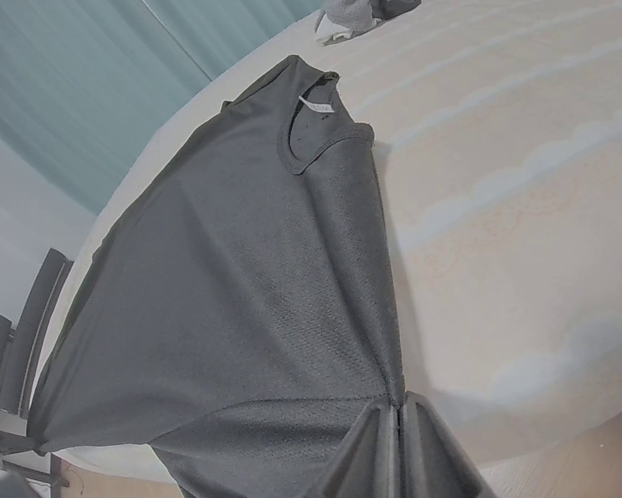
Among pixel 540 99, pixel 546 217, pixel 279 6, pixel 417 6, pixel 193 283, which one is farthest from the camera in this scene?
pixel 279 6

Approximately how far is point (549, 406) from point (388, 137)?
176 millimetres

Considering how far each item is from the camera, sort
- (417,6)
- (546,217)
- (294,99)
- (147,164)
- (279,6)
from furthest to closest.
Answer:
1. (279,6)
2. (147,164)
3. (417,6)
4. (294,99)
5. (546,217)

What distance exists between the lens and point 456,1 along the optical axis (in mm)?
279

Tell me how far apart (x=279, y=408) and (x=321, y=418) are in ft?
0.08

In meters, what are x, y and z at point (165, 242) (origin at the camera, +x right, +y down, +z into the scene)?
(-0.153, -0.007, 0.290)

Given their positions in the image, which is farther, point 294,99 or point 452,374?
point 294,99

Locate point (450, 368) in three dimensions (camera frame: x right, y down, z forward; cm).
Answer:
(4.9, 4.4, 8.7)

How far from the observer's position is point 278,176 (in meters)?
0.22

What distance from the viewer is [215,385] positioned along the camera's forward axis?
15.4 centimetres

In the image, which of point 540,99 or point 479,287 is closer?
point 479,287

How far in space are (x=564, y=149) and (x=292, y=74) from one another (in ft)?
1.14

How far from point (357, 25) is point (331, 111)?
9.89 inches

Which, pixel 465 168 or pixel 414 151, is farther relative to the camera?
pixel 414 151

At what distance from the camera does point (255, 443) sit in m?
0.12

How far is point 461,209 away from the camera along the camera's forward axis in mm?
113

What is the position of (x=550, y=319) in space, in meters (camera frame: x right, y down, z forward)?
(0.080, 0.025, 0.071)

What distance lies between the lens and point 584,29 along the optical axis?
4.72 inches

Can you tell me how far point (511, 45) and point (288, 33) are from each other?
3.384ft

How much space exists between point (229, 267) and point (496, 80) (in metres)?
0.23

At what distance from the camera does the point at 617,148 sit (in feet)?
0.24

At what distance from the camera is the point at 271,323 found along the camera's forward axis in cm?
14.6

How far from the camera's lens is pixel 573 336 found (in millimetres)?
64
